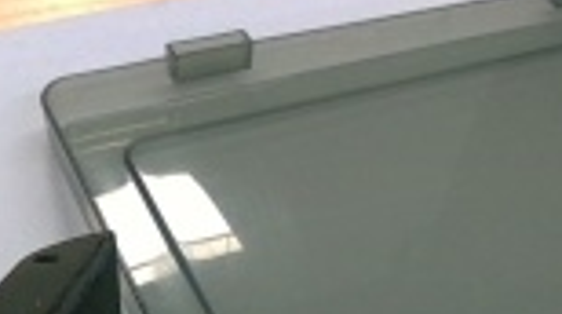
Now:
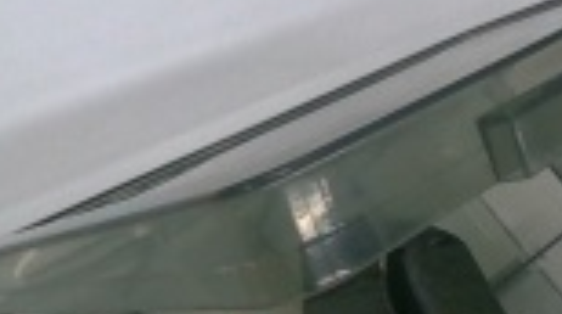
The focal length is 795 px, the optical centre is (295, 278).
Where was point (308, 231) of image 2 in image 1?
moved
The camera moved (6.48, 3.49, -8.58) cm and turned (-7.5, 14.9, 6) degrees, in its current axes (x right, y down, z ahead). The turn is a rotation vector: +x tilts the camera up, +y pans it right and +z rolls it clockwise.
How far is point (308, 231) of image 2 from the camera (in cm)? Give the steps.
Same point in image 1: it moved, so can't triangulate
Depth ≈ 8.3 cm
